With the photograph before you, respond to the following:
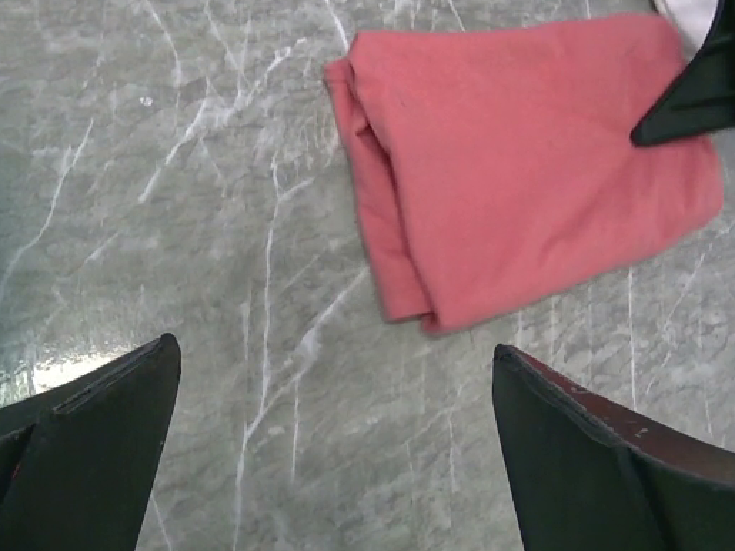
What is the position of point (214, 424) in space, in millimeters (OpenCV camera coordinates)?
(-86, 84, 310)

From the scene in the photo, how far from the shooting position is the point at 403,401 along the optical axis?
35.4cm

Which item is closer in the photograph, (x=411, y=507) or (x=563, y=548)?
(x=563, y=548)

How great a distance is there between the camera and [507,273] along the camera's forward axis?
371 mm

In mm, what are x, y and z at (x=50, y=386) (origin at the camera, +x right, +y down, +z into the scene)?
(-166, 58, 285)

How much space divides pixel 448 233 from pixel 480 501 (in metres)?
0.173

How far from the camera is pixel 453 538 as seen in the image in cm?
34.3

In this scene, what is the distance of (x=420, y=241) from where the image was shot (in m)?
0.351

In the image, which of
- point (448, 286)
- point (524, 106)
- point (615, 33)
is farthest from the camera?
point (615, 33)

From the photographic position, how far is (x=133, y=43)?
1.150 ft

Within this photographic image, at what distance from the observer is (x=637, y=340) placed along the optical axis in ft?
1.436

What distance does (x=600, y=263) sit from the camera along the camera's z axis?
0.410 m

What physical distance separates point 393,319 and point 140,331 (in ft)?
0.492

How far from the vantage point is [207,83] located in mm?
362

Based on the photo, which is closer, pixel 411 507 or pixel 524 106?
pixel 411 507

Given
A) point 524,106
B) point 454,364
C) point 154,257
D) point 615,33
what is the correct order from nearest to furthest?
point 154,257 → point 454,364 → point 524,106 → point 615,33

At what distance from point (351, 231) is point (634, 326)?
241 mm

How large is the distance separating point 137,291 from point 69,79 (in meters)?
0.137

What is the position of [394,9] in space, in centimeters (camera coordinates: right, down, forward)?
(2.1, -20.6, 43.5)

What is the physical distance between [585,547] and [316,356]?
0.861 feet

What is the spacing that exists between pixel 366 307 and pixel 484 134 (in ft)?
0.500

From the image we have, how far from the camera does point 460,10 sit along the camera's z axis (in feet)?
1.509

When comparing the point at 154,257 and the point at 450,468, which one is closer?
the point at 154,257
